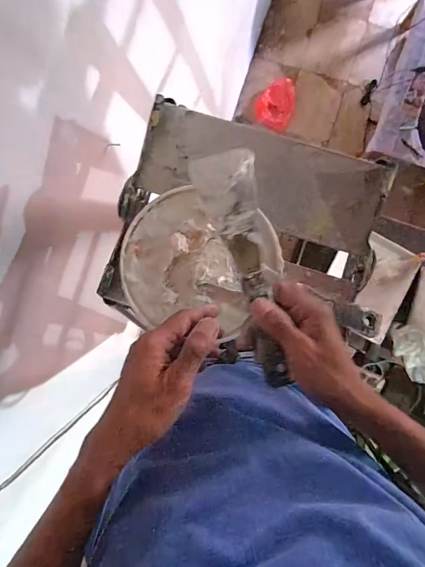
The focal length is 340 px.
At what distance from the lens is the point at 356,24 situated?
2.069 meters

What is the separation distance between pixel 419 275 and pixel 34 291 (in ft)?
4.119

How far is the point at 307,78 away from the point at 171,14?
1.648 metres

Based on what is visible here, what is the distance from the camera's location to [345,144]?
213.1 cm

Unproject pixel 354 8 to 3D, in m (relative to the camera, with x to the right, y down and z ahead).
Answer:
(0.859, -1.661, 2.044)

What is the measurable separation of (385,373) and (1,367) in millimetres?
1244

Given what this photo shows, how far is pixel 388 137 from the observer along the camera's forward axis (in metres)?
1.758

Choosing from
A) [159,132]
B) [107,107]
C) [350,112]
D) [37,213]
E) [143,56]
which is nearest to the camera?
[159,132]

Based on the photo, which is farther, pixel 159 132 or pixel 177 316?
pixel 159 132

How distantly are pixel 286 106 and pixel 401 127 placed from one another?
67.8cm

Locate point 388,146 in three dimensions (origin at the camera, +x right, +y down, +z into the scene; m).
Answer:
(0.908, -0.707, 1.763)

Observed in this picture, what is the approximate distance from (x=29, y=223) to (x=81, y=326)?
0.393 meters

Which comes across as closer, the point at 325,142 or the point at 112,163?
the point at 112,163

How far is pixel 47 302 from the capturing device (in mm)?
577

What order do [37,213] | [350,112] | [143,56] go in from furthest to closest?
[350,112]
[143,56]
[37,213]

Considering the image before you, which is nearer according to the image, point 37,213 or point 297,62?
point 37,213

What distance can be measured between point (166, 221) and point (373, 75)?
7.731 feet

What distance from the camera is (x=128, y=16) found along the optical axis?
522 millimetres

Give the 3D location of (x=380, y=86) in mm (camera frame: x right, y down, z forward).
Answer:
(1028, -1209, 2085)

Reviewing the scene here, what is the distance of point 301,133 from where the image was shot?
6.910ft

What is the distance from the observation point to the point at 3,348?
18.92 inches

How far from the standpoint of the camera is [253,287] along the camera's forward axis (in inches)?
11.31

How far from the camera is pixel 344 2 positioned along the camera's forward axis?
6.713ft
